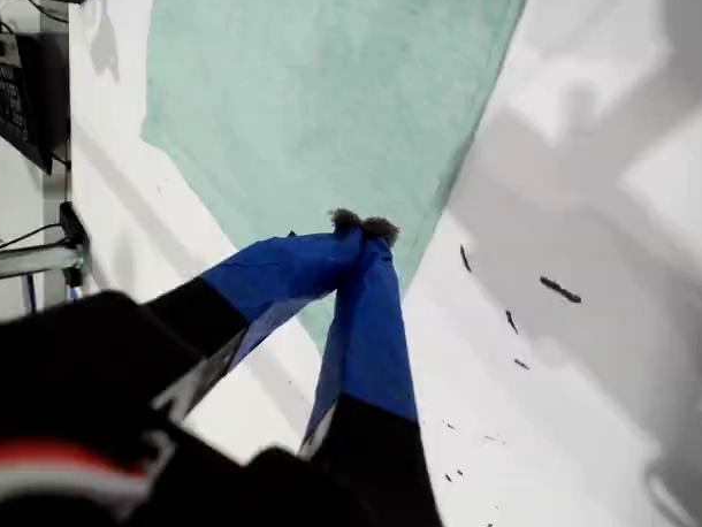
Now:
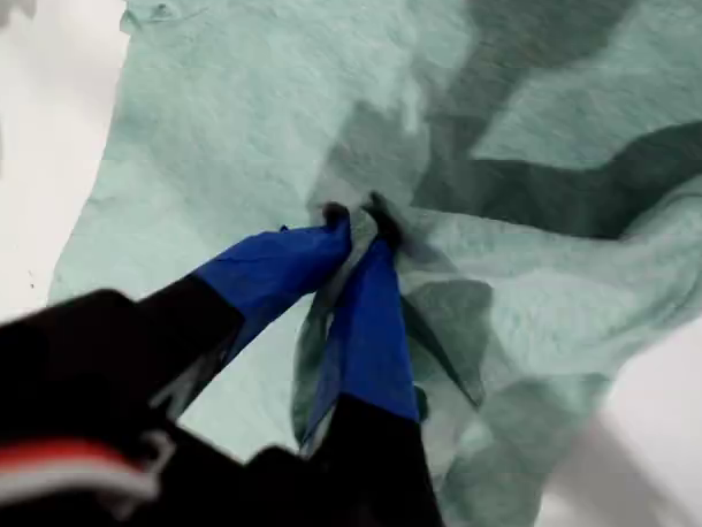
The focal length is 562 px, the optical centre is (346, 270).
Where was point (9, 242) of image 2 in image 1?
[127, 17]
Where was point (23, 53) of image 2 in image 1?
out of view
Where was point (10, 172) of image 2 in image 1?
out of view
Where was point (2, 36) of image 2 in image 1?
out of view
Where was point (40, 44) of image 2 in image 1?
out of view
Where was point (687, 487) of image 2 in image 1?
out of view
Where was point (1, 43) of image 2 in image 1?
out of view
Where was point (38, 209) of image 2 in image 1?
out of view
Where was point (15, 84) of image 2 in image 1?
out of view
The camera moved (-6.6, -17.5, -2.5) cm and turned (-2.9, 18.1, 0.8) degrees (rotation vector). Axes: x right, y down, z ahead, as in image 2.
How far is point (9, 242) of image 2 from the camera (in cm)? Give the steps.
In image 1: (127, 17)
Lens distortion: small
With the camera's turn undone = (127, 17) rotated by (2.9, -18.1, -0.8) degrees = (-131, -71)
Shift in y = -71 − 242 = -313 px
Pixels from centre = -71 − 270 = -341 px
Depth = (focal length × move down − pixels from centre × move ahead) / shift = (562 × (-17.5) − (-341) × (-2.5)) / (-313) = (-9835 − 852.5) / (-313) = -10687.5 / (-313) = 34.1 cm
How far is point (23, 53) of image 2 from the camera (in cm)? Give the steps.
In image 1: out of view, so can't triangulate
Estimated depth ≈ 28.0 cm
